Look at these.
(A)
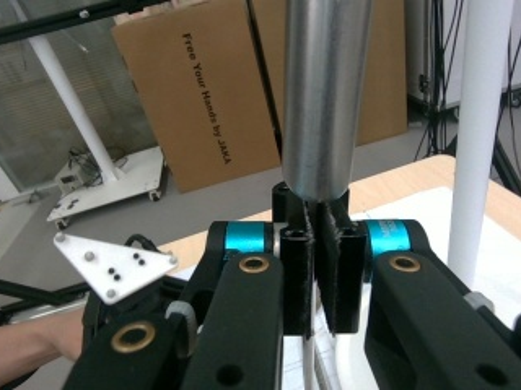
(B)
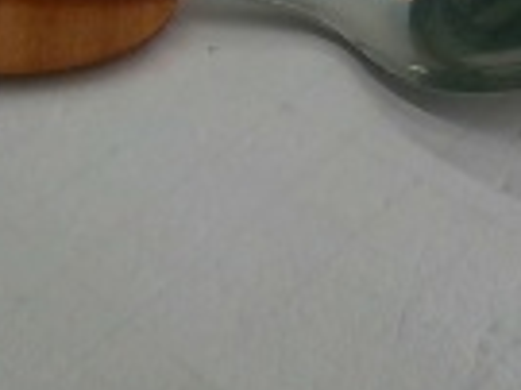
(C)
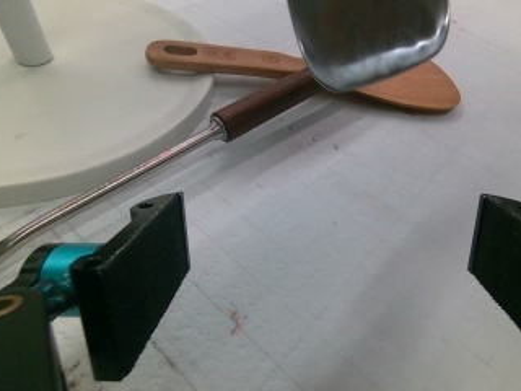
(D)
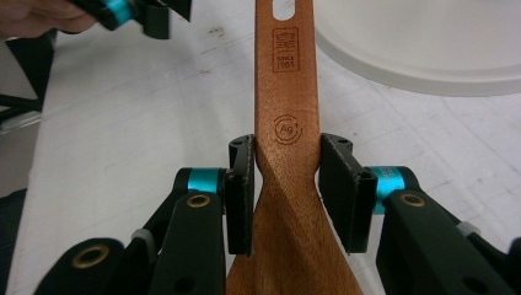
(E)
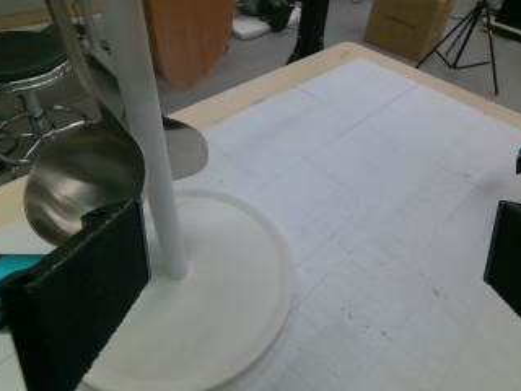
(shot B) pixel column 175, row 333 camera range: 0.5 feet.
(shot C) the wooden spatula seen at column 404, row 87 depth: 0.8 feet.
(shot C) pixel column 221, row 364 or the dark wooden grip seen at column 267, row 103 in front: Pixel column 221, row 364.
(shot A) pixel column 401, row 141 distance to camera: 6.7 feet.
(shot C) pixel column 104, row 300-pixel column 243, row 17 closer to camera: Pixel column 104, row 300.
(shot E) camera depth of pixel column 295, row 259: 1.1 feet.
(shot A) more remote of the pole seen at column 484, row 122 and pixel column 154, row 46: Pixel column 154, row 46.
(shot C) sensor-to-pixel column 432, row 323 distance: 0.5 feet.
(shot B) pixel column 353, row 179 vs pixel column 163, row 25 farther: Pixel column 163, row 25.
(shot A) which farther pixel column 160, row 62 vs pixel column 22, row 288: Pixel column 160, row 62.
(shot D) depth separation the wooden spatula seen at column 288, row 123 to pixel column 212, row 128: 0.3 feet.
